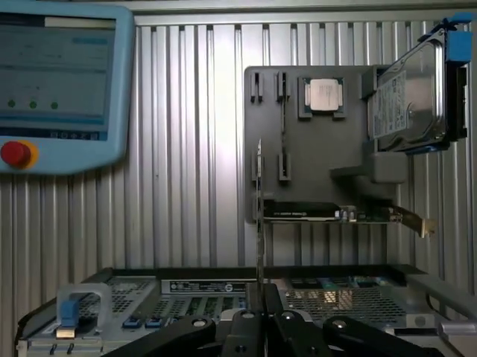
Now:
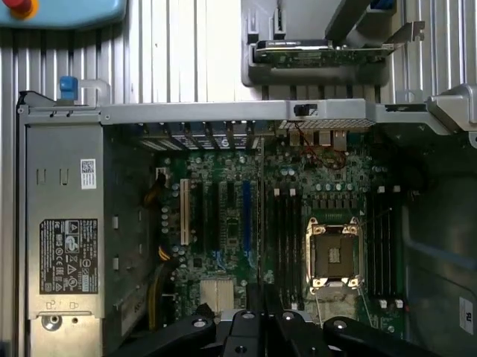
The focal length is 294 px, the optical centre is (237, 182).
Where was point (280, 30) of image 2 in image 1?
[285, 176]
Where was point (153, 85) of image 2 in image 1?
[154, 222]
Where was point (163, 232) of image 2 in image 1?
out of view
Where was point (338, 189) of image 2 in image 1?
hidden
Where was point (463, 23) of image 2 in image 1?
[472, 158]
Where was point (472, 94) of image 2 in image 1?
out of view
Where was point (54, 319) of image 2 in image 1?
out of view
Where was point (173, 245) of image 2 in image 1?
out of view
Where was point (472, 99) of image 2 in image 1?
out of view
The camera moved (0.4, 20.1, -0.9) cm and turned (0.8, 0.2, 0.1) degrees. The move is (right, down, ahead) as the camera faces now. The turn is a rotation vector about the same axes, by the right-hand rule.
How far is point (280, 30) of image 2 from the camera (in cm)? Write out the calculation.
In image 1: (285, 176)
Lens distortion: small
With the camera's turn undone = (285, 176) rotated by (-0.8, -0.2, -0.1) degrees = (284, 180)
Parallax in y = 180 - 30 = 150 px
Pixels from centre = 180 - 182 = -2 px
Depth = (focal length * move down - pixels from centre * move ahead) / parallax = (294 * 20.1 - (-2) * (-0.9)) / 150 = (5909.4 - 1.8) / 150 = 5907.6 / 150 = 39.4 cm
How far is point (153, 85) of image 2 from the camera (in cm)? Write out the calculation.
In image 1: (154, 222)
Lens distortion: small
With the camera's turn undone = (154, 222) rotated by (-0.8, -0.2, -0.1) degrees = (153, 226)
Parallax in y = 226 - 85 = 141 px
Pixels from centre = 226 - 182 = 44 px
Depth = (focal length * move down - pixels from centre * move ahead) / parallax = (294 * 20.1 - 44 * (-0.9)) / 141 = (5909.4 - (-39.6)) / 141 = 5949 / 141 = 42.2 cm
